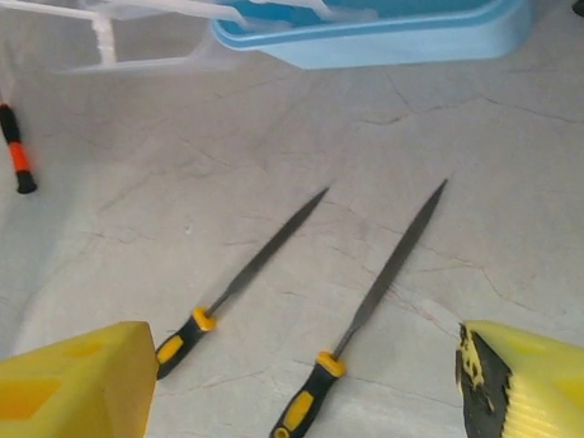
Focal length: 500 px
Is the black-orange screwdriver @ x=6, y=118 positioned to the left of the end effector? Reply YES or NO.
YES.

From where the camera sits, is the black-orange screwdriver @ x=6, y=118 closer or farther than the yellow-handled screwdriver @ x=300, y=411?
Farther.

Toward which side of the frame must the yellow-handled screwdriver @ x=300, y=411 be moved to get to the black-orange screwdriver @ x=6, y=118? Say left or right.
Left.

